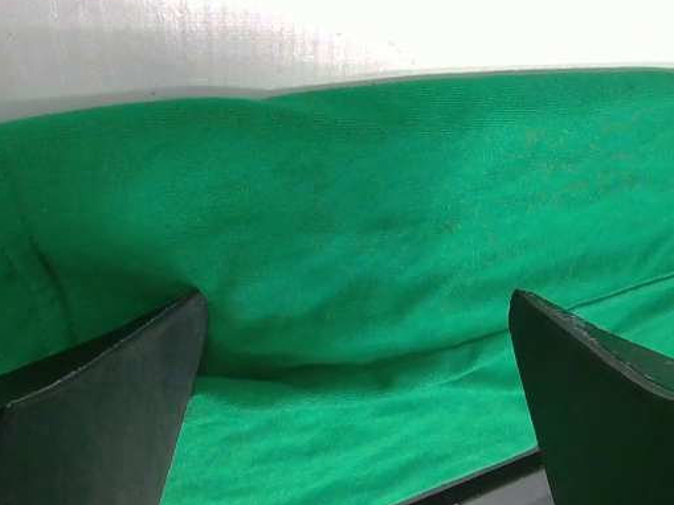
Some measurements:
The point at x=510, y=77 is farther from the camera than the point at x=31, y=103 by 4.0 centimetres.
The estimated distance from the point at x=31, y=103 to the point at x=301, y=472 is 16.5 centimetres.
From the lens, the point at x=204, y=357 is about 16.6 centimetres away.
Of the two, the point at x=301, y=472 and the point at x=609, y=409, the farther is the point at x=301, y=472.
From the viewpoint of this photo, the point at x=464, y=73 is 15.2 centimetres away.
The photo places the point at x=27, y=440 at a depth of 7.6 centimetres.
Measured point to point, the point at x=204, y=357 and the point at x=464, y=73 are 11.6 centimetres apart.
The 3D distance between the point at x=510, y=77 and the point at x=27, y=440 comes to 14.6 centimetres.
